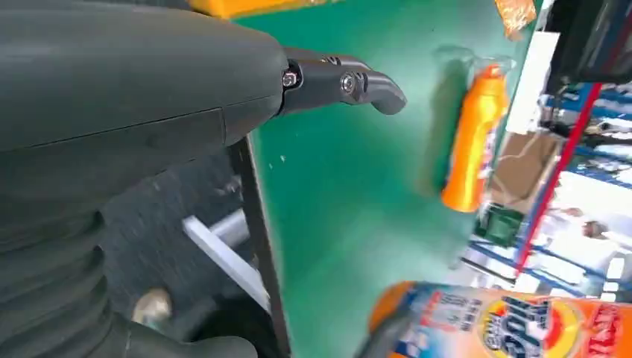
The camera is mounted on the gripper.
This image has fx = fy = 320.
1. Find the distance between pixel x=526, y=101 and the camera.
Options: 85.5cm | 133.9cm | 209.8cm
85.5cm
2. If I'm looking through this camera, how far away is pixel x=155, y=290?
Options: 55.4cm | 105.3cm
105.3cm
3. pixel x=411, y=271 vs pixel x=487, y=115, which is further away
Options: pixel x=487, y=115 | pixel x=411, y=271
pixel x=411, y=271
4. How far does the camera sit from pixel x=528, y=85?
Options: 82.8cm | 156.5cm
82.8cm
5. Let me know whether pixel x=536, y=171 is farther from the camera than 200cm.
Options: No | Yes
No
